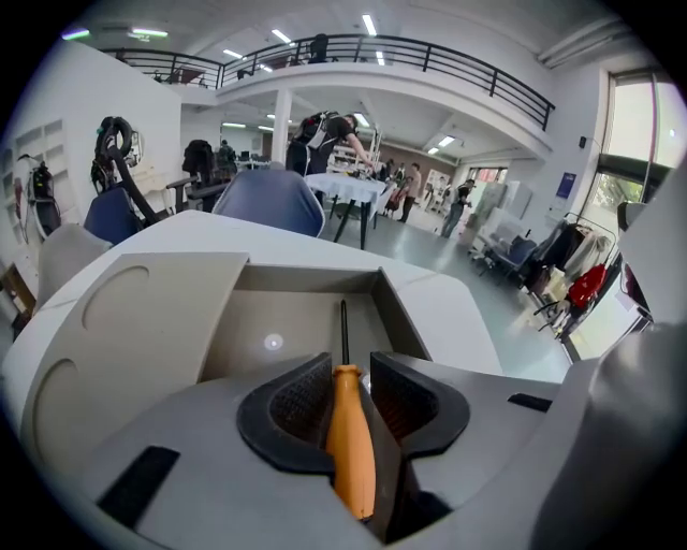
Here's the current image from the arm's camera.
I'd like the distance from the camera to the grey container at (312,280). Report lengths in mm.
around 167 millimeters
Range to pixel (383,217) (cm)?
around 351.7 centimeters
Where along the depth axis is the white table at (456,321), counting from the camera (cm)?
around 18.4 centimeters
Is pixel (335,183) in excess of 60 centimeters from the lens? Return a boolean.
true
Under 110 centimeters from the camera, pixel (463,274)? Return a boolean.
false
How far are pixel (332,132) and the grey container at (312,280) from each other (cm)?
around 179.5 centimeters
